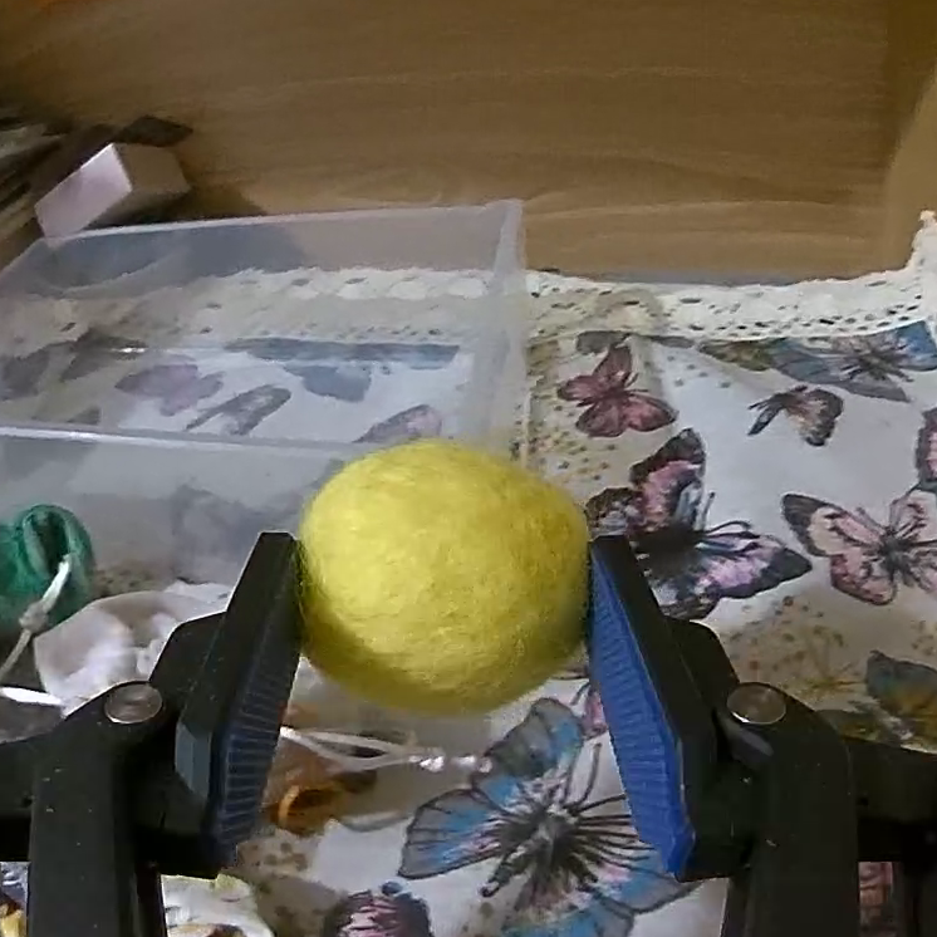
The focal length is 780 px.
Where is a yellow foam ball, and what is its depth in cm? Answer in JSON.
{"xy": [447, 582], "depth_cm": 9.9}
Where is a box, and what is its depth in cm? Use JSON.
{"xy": [168, 383], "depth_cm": 38.0}
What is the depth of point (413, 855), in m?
0.173
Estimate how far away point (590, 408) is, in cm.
31.4
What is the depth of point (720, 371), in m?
0.308
